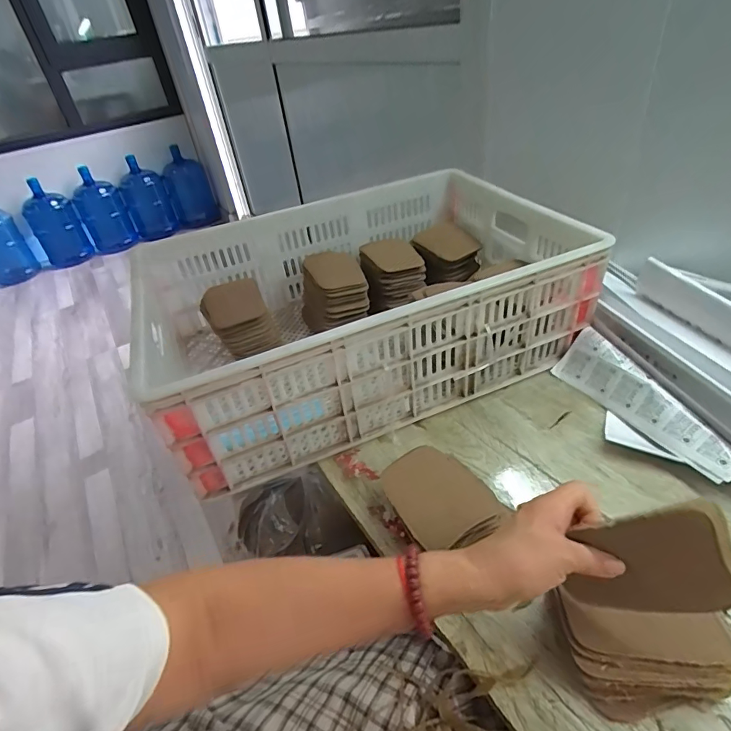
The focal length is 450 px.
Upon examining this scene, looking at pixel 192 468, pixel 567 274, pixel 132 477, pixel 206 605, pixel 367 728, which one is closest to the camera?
pixel 206 605

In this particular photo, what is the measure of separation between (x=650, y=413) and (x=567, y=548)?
0.334m

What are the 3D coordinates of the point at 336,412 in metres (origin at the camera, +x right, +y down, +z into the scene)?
(-0.037, 0.059, 0.566)

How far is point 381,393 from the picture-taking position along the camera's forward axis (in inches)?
22.70

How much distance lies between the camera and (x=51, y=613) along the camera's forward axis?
22.8 cm

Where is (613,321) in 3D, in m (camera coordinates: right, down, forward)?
(0.364, -0.064, 0.661)

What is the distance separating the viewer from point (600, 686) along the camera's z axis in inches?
13.94

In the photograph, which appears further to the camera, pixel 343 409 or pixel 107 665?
pixel 343 409

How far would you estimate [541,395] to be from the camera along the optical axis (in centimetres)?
65.1

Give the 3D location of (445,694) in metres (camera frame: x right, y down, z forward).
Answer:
(0.070, 0.288, 0.395)

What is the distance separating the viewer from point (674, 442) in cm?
52.5

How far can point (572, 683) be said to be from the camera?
1.235 ft

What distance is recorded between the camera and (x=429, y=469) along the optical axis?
0.506 metres

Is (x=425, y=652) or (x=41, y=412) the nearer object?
(x=425, y=652)

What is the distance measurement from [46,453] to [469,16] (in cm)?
191.5

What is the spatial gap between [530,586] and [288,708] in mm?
265

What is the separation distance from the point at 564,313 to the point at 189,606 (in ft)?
1.869

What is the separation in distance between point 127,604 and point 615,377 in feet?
1.964

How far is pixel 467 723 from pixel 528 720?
0.052m

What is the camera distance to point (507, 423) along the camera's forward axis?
61.1cm

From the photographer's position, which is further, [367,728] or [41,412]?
[41,412]

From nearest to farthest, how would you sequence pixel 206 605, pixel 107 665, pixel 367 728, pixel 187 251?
pixel 107 665
pixel 206 605
pixel 367 728
pixel 187 251

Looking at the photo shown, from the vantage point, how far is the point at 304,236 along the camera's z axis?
0.857m
